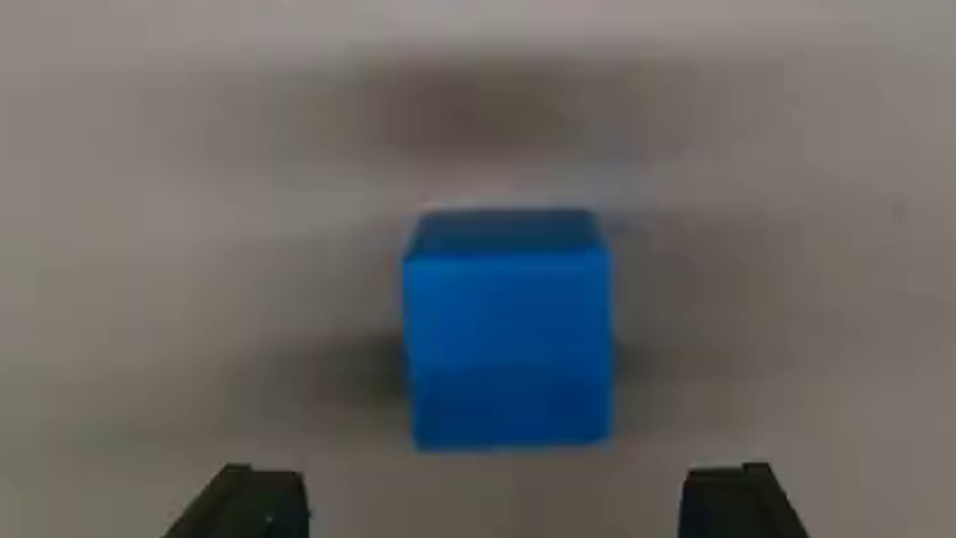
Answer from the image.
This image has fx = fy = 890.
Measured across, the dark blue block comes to 49 mm.
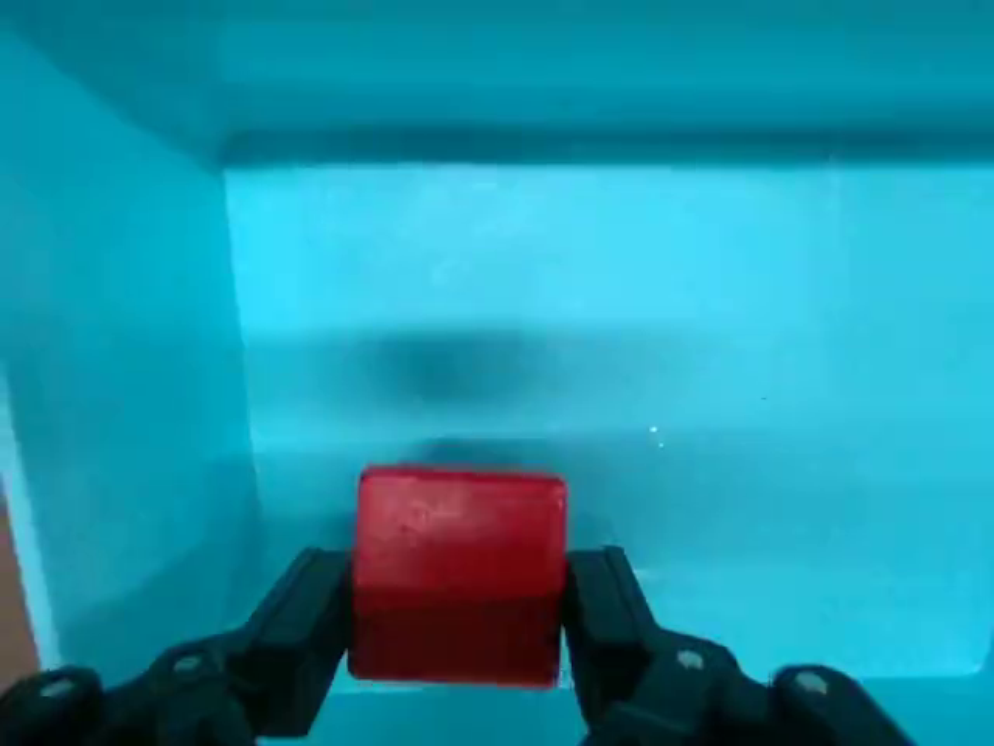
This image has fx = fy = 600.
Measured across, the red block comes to 45 mm.
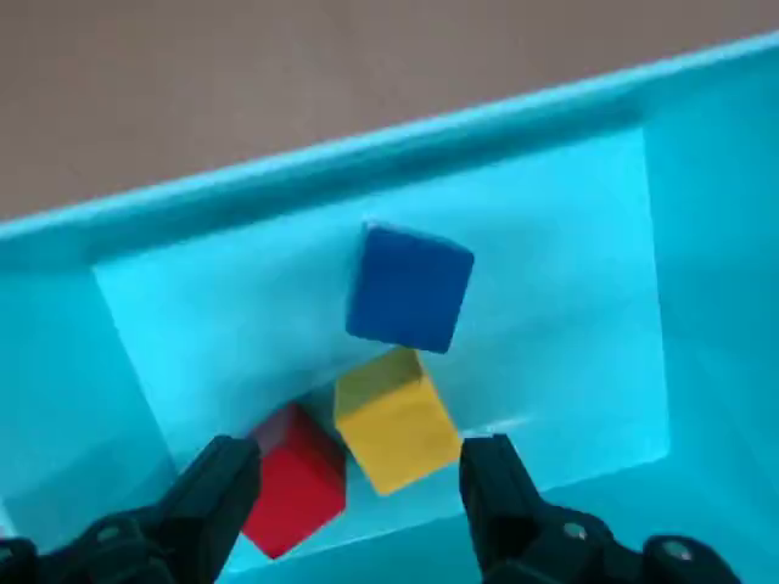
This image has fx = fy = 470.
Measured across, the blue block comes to 49 mm.
